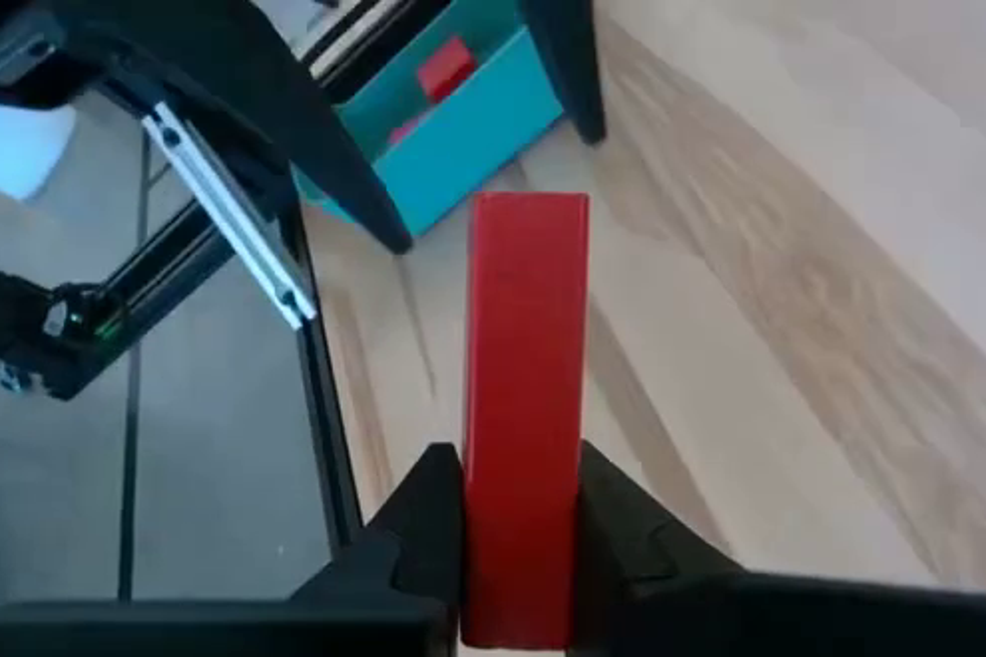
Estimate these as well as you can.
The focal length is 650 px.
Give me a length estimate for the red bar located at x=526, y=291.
0.057 metres.
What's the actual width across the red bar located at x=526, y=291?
0.014 metres.
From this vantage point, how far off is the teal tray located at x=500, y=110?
0.299 metres.
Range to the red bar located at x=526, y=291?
0.080 metres.
